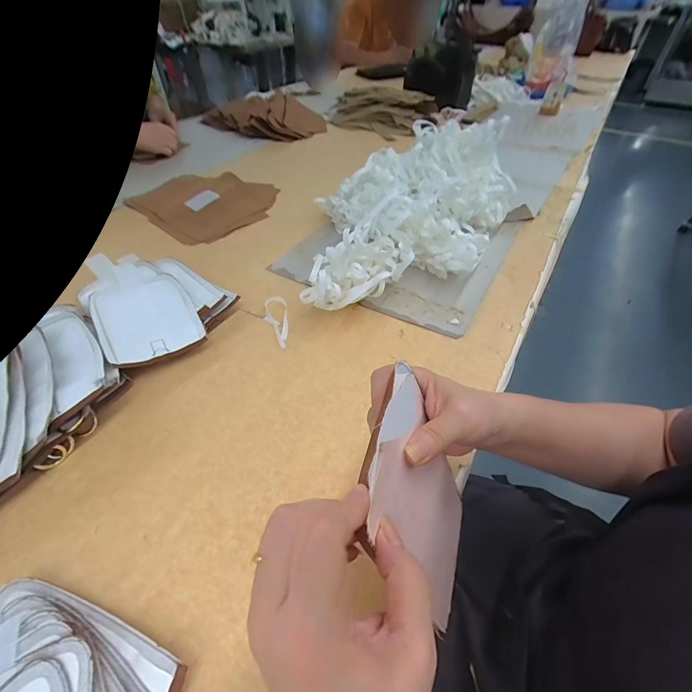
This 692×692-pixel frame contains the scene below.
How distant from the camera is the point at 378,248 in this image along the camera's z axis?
0.53 metres

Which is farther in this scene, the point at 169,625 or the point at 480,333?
the point at 480,333

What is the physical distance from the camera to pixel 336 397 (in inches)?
17.00

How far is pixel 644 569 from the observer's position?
212mm

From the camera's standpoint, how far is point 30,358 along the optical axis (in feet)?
1.29

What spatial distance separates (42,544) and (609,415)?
532 millimetres

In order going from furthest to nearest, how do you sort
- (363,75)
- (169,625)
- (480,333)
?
1. (363,75)
2. (480,333)
3. (169,625)

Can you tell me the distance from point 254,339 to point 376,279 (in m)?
0.20

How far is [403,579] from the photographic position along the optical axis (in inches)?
6.25

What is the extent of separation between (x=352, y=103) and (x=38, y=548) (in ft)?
4.23

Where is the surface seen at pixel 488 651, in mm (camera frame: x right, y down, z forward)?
(128, 273, 309)

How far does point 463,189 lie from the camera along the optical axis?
56.9 cm

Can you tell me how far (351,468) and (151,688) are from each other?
222 millimetres

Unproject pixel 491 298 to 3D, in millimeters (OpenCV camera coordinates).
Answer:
(231, -76, 547)

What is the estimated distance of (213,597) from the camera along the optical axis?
0.29 metres

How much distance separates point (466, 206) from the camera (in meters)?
0.58

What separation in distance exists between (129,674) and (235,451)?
18.5 centimetres

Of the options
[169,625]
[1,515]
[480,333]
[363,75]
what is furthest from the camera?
[363,75]

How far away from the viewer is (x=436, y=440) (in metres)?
0.23

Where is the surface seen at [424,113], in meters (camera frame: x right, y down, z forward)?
(0.239, -0.713, 1.056)

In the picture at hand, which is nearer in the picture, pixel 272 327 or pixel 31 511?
pixel 31 511

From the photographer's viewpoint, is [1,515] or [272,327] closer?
[1,515]

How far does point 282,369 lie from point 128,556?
0.24 metres
